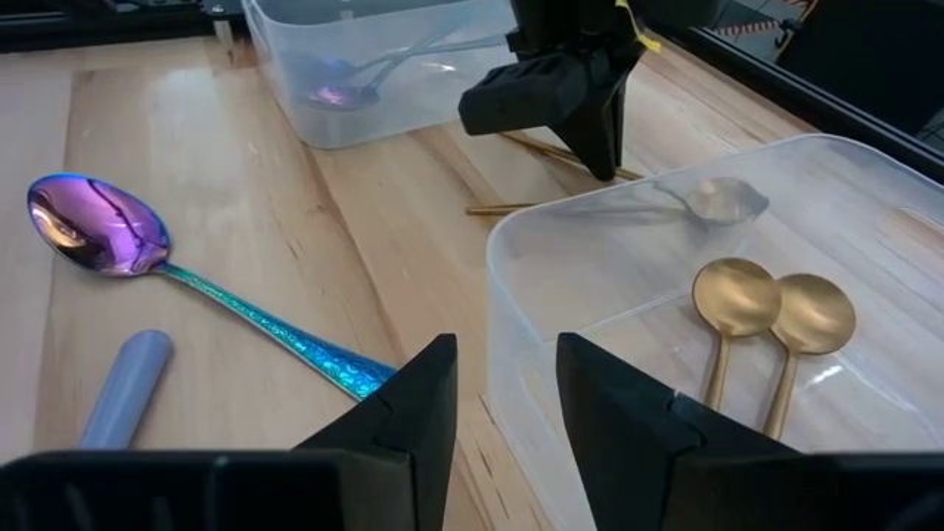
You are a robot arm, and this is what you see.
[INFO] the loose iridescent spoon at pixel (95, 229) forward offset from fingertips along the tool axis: 114 mm
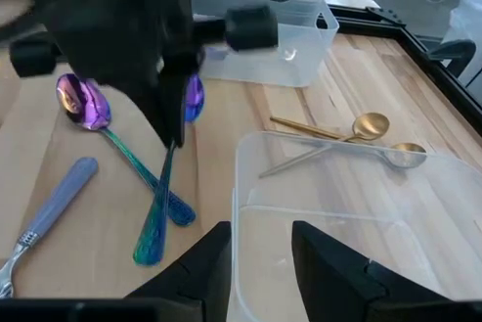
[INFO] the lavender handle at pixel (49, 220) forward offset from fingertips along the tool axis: 116 mm
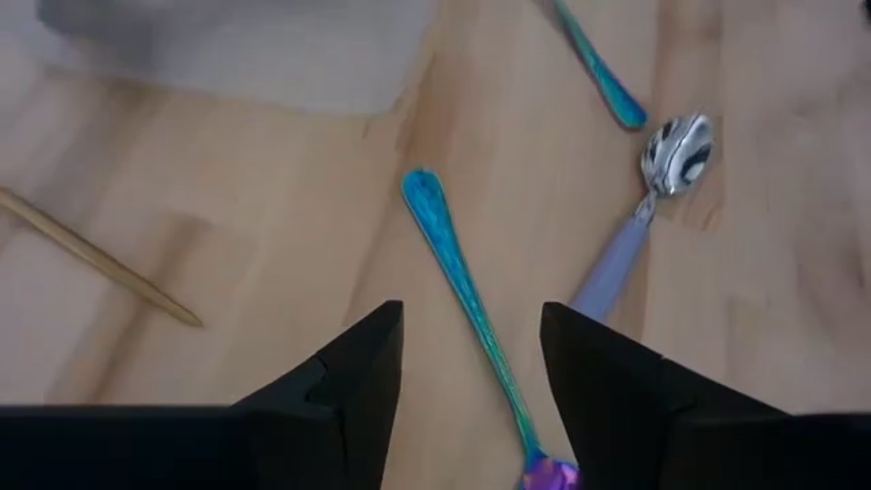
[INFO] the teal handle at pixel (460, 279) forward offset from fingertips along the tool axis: 88 mm
